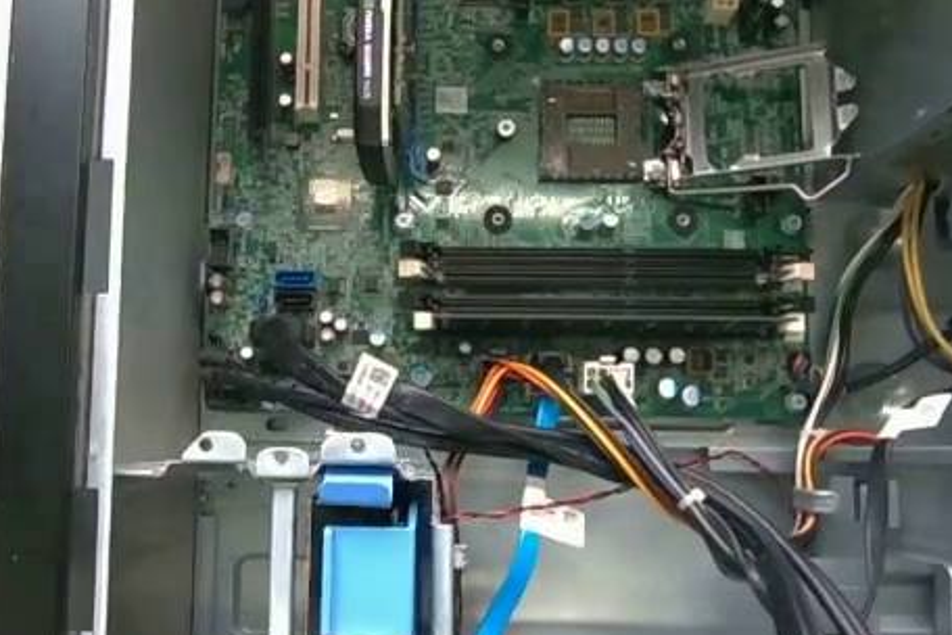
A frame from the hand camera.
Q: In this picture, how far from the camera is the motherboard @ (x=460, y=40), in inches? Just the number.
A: 13.7
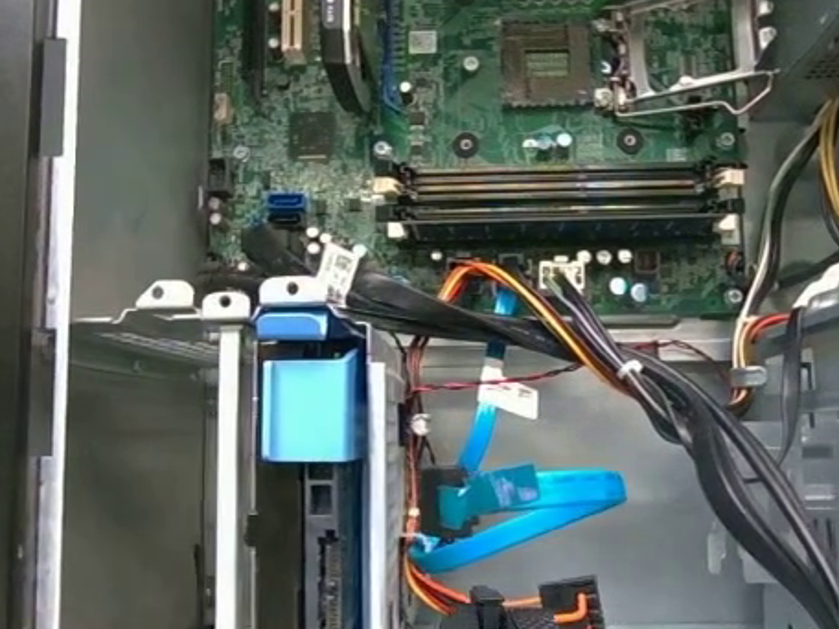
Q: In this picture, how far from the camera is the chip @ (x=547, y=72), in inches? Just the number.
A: 13.3
